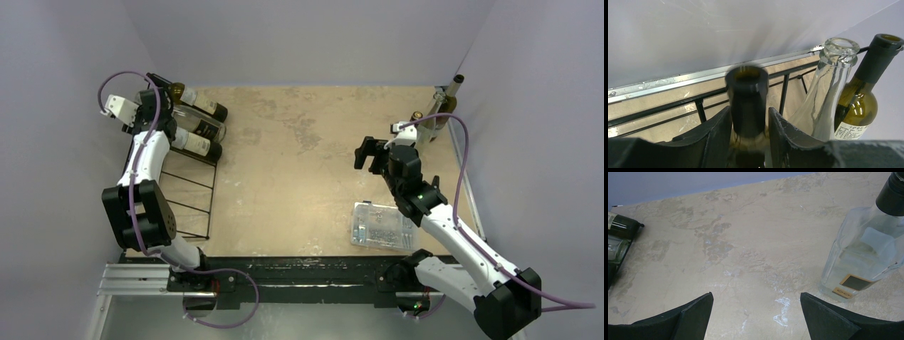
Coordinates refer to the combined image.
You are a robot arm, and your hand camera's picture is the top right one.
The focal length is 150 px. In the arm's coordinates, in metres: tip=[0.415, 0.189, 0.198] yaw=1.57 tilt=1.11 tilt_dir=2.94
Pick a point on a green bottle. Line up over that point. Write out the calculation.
Green bottle: pixel (861, 101)
Where the gripper would land: (721, 114)
Offset right in the picture ≈ 0.166 m
Offset up in the picture ≈ 0.016 m
Picture right, in the arm's axes = (cos(yaw), sin(yaw)) = (cos(1.57), sin(1.57)) = (0.001, 1.000)
Picture up, in the arm's axes = (-sin(yaw), cos(yaw)) = (-1.000, 0.001)
Move = offset right × picture right + offset up × picture up = 0.166 × (0.001, 1.000) + 0.016 × (-1.000, 0.001) = (-0.016, 0.166) m
Goal = tip + move = (0.415, 0.189) + (-0.016, 0.166) = (0.399, 0.355) m
Distance to move = √((-0.016)² + 0.166²) = 0.167 m
Lined up already (within 0.02 m)? 0.167 ≥ 0.02, so no
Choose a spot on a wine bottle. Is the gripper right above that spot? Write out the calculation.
Wine bottle: pixel (746, 101)
Where the gripper would land: (721, 114)
Offset right in the picture ≈ -0.019 m (measured parallel to the ground, though from here the point appears right of the landing spot)
Offset up in the picture ≈ 0.002 m
Picture right, in the arm's axes = (cos(yaw), sin(yaw)) = (cos(1.57), sin(1.57)) = (0.001, 1.000)
Picture up, in the arm's axes = (-sin(yaw), cos(yaw)) = (-1.000, 0.001)
Move = offset right × picture right + offset up × picture up = -0.019 × (0.001, 1.000) + 0.002 × (-1.000, 0.001) = (-0.002, -0.019) m
Goal = tip + move = (0.415, 0.189) + (-0.002, -0.019) = (0.413, 0.170) m
Distance to move = √((-0.002)² + (-0.019)²) = 0.019 m
Lined up (within 0.02 m)? 0.019 < 0.02, so yes
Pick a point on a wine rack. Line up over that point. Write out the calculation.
Wine rack: pixel (700, 109)
Where the gripper would land: (721, 114)
Offset right in the picture ≈ -0.047 m
Offset up in the picture ≈ -0.002 m
Picture right, in the arm's axes = (cos(yaw), sin(yaw)) = (cos(1.57), sin(1.57)) = (0.001, 1.000)
Picture up, in the arm's axes = (-sin(yaw), cos(yaw)) = (-1.000, 0.001)
Move = offset right × picture right + offset up × picture up = -0.047 × (0.001, 1.000) + (-0.002) × (-1.000, 0.001) = (0.002, -0.047) m
Goal = tip + move = (0.415, 0.189) + (0.002, -0.047) = (0.417, 0.142) m
Distance to move = √(0.002² + (-0.047)²) = 0.047 m
Lined up already (within 0.02 m)? 0.047 ≥ 0.02, so no
